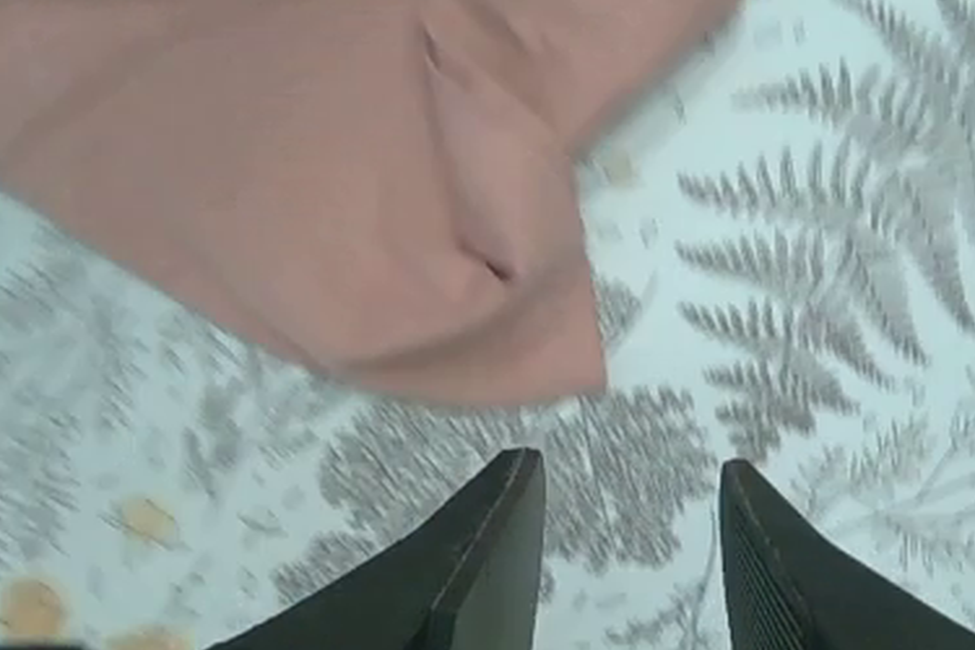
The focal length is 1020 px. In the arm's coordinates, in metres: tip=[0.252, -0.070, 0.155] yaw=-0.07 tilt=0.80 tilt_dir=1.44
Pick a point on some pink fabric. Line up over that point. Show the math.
Pink fabric: at (308, 94)
Spot straight below the gripper: (594, 371)
Gap right in the picture ≈ -0.083 m
Gap up in the picture ≈ 0.079 m
Picture right, in the arm's axes = (cos(yaw), sin(yaw)) = (cos(-0.07), sin(-0.07)) = (0.998, -0.070)
Picture up, in the arm's axes = (-sin(yaw), cos(yaw)) = (0.070, 0.998)
Move = gap right * picture right + gap up * picture up = -0.083 * (0.998, -0.070) + 0.079 * (0.070, 0.998) = (-0.077, 0.085) m
New position = tip + move = (0.252, -0.070) + (-0.077, 0.085) = (0.175, 0.015) m
Length of the move = sqrt((-0.077)^2 + 0.085^2) = 0.115 m
Lined up before moving (within 0.02 m)? 0.115 >= 0.02, so no
